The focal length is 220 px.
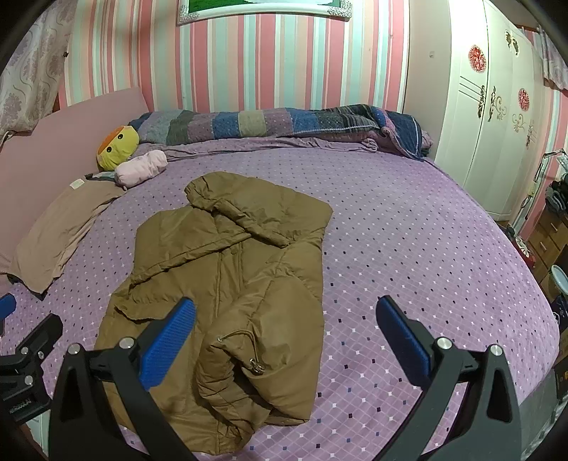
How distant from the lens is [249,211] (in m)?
0.596

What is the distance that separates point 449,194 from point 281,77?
1.479m

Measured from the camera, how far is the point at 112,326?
318 mm

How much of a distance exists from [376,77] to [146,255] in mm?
2018

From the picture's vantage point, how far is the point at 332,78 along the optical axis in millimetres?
1437

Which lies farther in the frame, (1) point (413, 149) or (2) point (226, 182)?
(1) point (413, 149)

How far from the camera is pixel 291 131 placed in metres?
1.244

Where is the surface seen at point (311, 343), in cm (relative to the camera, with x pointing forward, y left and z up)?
(30.9, -4.1, -17.4)

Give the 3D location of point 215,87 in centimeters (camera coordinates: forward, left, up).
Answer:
(145.7, 57.5, 121.6)

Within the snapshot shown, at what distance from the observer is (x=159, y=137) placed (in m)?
1.175

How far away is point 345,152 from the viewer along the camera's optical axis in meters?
1.248

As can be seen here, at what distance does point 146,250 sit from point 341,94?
180.1 centimetres

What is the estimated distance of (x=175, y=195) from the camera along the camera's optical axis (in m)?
0.815

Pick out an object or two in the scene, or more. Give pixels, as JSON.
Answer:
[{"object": "white wardrobe", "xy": [489, 124]}]

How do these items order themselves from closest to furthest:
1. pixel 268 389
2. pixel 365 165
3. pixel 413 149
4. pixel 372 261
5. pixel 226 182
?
pixel 268 389
pixel 372 261
pixel 226 182
pixel 365 165
pixel 413 149

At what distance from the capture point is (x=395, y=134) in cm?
118.3

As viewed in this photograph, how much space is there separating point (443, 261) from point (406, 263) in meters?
0.147

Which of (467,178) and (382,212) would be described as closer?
(382,212)
